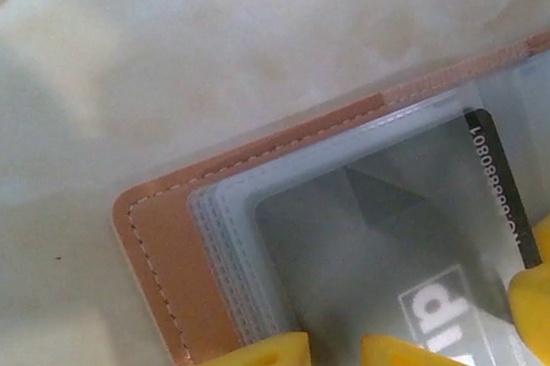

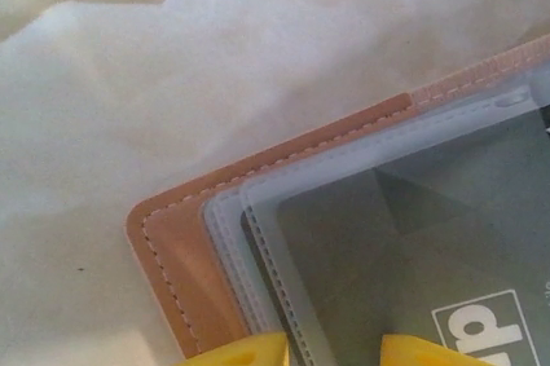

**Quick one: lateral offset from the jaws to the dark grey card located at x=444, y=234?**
The lateral offset of the dark grey card located at x=444, y=234 from the gripper fingertips is 1.9 centimetres right.

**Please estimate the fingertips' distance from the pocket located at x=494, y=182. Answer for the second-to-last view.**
The pocket located at x=494, y=182 lies roughly 5.0 centimetres from the fingertips.

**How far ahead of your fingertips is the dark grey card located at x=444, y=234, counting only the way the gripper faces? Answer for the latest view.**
Along the tool axis, the dark grey card located at x=444, y=234 sits beyond the tool tip by 0.6 centimetres.

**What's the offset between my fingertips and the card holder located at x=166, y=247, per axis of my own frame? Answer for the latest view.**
For the jaws to reach the card holder located at x=166, y=247, they need to travel 3.0 centimetres left, 2.0 centimetres up and 0.7 centimetres forward.

